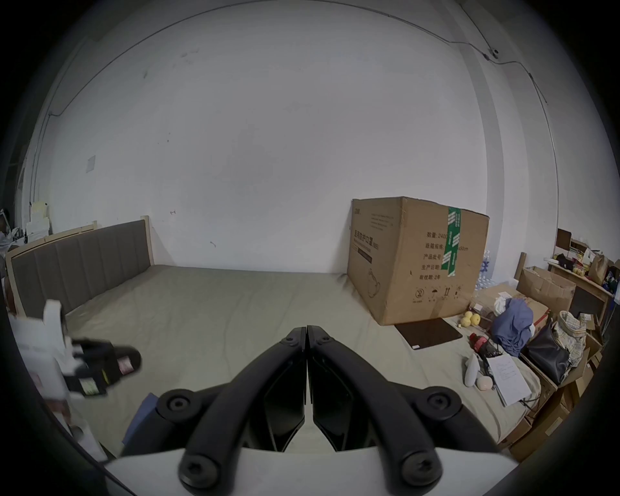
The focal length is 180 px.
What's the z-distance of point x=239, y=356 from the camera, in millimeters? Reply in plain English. The camera sees point x=239, y=356 at a depth of 462 mm.
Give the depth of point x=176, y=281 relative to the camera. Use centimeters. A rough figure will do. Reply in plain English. Point x=176, y=281 appears at a camera distance of 89 cm.
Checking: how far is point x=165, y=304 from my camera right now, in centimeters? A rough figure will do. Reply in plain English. From where the picture was taken, point x=165, y=304 is about 64 cm away.
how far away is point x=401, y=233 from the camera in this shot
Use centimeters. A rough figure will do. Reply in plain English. The range from the camera to point x=401, y=233 is 58 cm.
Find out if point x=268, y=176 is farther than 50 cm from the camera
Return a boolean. True
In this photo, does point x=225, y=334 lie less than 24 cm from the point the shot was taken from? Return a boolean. False
